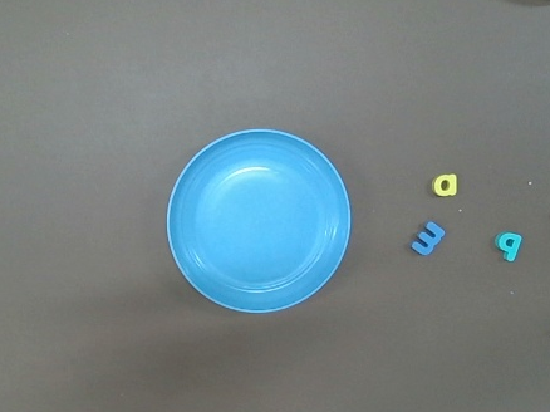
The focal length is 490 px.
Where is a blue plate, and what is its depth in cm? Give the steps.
Location: (259, 205)
Edge pixels: (167, 221), (349, 221)
Apparent size = 349 - 167 = 182 px
Real size ≈ 19.6 cm
Depth = focal length · real size / apparent size = 490 · 19.6 / 182 = 52.8 cm
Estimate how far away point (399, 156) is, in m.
0.539
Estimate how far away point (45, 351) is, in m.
0.559
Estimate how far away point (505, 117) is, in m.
0.535
